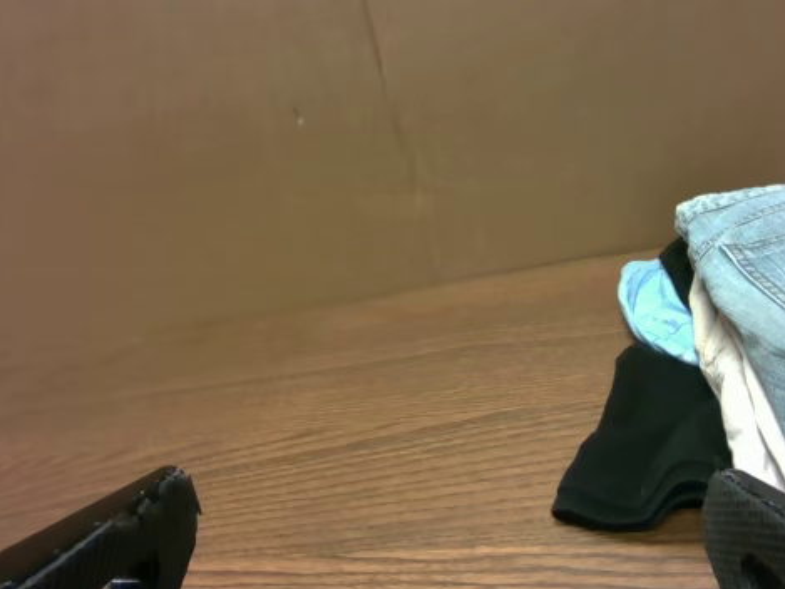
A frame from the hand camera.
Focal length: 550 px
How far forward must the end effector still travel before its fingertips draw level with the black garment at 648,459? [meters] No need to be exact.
Close to 0.18 m.
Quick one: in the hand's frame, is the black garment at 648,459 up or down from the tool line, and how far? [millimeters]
Move the gripper 146 mm down.
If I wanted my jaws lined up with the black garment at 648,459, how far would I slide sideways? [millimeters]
About 116 mm right, I think.
